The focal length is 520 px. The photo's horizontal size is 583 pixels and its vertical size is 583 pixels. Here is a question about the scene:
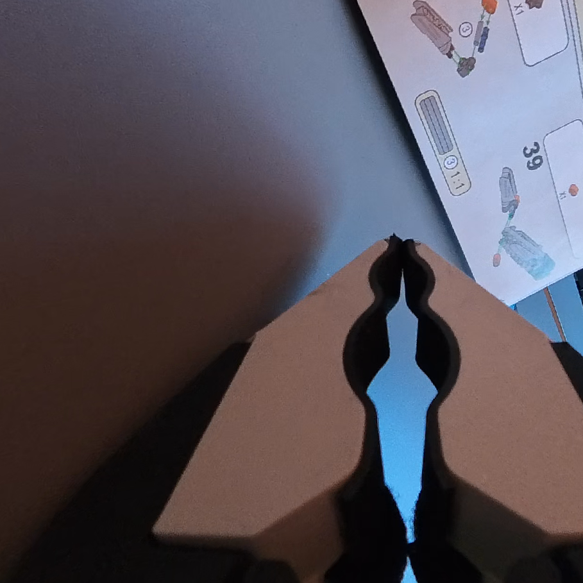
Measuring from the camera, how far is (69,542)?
72 millimetres

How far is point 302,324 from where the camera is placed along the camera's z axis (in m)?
0.10

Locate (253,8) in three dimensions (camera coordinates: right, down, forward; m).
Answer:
(-0.008, -0.072, 0.137)

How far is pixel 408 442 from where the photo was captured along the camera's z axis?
0.17 meters

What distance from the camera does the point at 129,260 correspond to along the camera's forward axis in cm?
9.7

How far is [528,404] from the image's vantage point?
0.249 feet

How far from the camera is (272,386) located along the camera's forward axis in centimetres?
8.9

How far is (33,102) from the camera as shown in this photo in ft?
0.29

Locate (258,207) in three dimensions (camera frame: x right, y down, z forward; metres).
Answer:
(-0.006, -0.020, 0.127)

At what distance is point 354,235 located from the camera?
0.16m

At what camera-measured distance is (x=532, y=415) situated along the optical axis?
7.4 centimetres

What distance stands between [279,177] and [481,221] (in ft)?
0.40

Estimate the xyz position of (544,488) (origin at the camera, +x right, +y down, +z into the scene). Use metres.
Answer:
(0.034, 0.027, 0.064)
